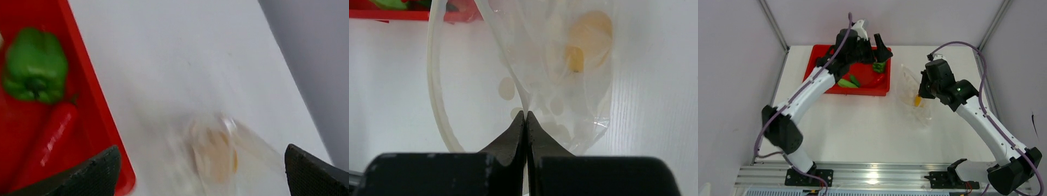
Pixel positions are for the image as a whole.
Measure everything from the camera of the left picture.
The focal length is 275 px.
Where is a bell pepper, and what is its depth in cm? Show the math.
Position in the image: (36, 65)
Opposite edges: (31, 101), (40, 30)
Span in the image = √((40 − 31)² + (101 − 30)²) = 72 px
True span ≈ 9.3 cm
Distance = focal length × true span / span in the image = 275 × 9.3 / 72 = 35.5 cm
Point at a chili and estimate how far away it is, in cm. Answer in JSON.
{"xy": [48, 144], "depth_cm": 35.1}
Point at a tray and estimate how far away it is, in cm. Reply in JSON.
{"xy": [76, 39], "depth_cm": 35.9}
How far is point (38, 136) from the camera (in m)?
0.353
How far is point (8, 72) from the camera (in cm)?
32.6
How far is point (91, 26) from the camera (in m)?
0.456
